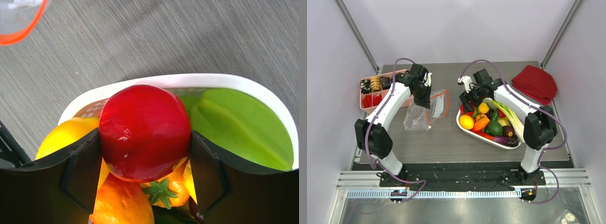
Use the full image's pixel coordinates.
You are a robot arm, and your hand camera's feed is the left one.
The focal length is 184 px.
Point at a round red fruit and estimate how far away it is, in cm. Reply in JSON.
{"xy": [142, 133], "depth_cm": 11.8}
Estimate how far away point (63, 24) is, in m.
0.256
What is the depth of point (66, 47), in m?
0.263
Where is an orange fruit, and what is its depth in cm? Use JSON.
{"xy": [122, 205], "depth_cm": 18.2}
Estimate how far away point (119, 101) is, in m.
0.127
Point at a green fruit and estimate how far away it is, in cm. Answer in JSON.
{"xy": [238, 126], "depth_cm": 13.8}
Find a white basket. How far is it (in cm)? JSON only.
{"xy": [196, 80], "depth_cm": 15.8}
